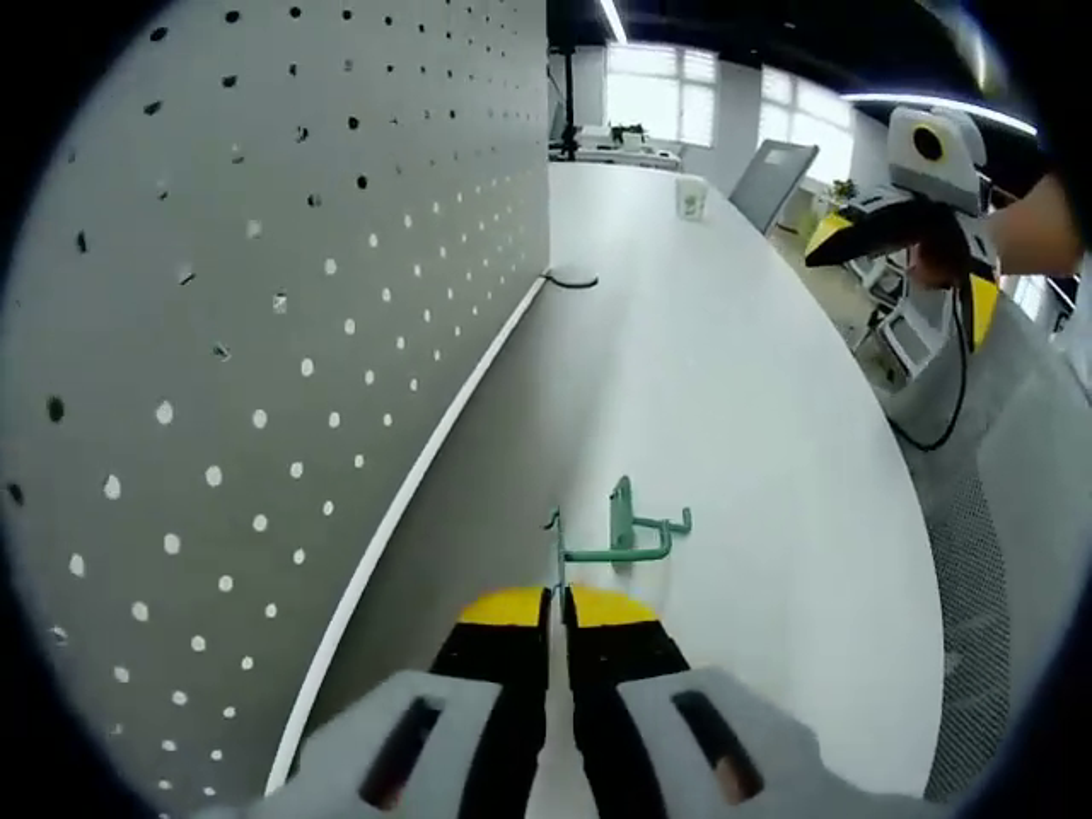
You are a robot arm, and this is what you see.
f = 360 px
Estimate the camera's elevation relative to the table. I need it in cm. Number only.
16.3
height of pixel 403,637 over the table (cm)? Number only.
0.0
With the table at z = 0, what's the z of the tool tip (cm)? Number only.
3.9
